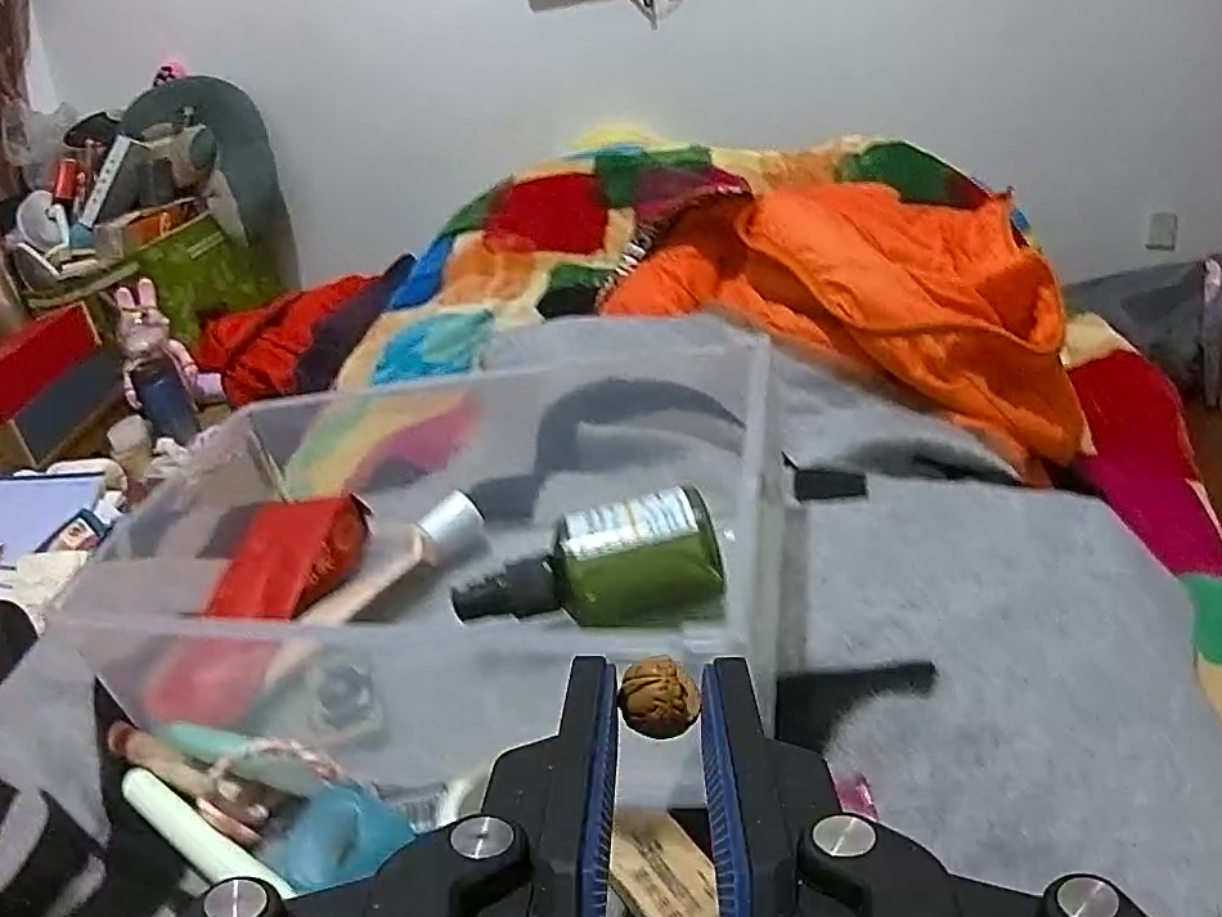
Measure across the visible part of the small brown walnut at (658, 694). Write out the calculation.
Real size ≈ 1.3 cm
Edge pixels: (658, 657), (658, 740)
Apparent size = 740 − 657 = 83 px
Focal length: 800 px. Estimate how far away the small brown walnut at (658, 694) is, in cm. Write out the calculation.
Depth = focal length × real size ÷ apparent size = 800 × 1.3 ÷ 83 = 12.5 cm
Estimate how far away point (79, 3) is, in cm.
149.5
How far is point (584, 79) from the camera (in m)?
1.618
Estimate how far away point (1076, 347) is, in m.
0.689
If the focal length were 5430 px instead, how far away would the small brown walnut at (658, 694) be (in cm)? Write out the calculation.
Depth = focal length × real size ÷ apparent size = 5430 × 1.3 ÷ 83 = 85.0 cm
